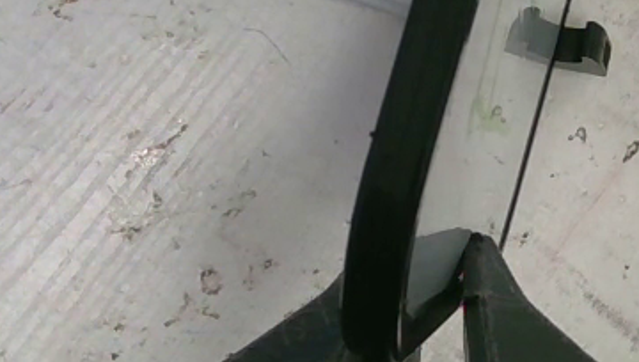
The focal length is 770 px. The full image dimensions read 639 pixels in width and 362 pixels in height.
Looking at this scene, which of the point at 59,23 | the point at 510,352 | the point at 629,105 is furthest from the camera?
the point at 629,105

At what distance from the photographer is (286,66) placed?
274 mm

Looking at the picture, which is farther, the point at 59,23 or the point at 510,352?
the point at 59,23

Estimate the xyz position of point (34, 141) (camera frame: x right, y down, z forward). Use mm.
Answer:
(-89, -13, 266)

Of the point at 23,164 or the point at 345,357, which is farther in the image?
the point at 23,164

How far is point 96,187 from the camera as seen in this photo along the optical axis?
26.9cm

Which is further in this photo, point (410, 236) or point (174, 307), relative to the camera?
point (174, 307)

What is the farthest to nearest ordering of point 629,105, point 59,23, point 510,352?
point 629,105 > point 59,23 > point 510,352

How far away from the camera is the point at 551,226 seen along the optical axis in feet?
0.945

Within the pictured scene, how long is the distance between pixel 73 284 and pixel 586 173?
187 mm

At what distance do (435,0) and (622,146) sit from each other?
21.8 cm

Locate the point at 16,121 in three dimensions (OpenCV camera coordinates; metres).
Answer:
(-0.094, -0.019, 0.265)

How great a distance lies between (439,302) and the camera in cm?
12.5

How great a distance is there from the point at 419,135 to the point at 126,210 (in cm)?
18.6

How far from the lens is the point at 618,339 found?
0.293m

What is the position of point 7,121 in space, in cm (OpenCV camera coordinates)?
(-9.7, -1.9, 26.5)

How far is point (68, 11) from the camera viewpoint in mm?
266

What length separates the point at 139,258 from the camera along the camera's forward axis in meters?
0.271

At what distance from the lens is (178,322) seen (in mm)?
273

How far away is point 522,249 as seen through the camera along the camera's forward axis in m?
0.287

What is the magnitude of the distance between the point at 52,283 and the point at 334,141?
10.2 centimetres

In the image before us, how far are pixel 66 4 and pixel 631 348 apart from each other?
0.242 meters
